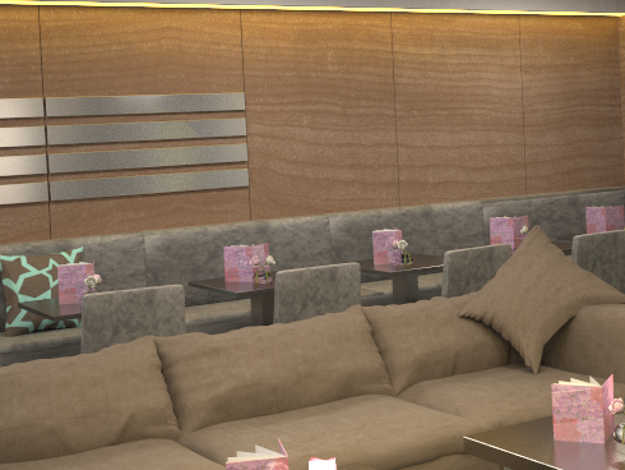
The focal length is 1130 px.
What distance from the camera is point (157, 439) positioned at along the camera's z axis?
11.6 feet

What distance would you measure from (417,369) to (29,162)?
7.92 feet

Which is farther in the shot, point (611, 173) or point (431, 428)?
point (611, 173)

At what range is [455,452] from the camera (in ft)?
11.6

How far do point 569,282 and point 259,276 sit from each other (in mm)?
1464

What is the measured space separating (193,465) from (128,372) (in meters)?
0.48

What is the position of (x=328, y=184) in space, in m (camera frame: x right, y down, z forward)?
(0.09, -0.28, 6.32)

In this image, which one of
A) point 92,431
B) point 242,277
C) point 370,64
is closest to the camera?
point 92,431

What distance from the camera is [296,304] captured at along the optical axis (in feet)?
15.0

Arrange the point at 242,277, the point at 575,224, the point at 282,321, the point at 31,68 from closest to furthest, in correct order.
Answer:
the point at 282,321 < the point at 242,277 < the point at 31,68 < the point at 575,224

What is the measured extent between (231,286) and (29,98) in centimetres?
143

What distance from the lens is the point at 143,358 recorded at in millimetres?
3618

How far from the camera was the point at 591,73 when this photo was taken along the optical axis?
286 inches

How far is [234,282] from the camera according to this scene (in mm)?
5082

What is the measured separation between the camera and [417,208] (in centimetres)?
644

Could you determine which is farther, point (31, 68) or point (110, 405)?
point (31, 68)

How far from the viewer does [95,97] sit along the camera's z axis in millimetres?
5624

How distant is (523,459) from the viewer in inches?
120

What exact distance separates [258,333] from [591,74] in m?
4.22

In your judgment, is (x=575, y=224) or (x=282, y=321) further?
(x=575, y=224)

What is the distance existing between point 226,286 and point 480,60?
264cm

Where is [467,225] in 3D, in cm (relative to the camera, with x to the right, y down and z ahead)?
(91, -6, 660)

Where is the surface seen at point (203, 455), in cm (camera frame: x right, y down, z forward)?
(-32, 65, 345)
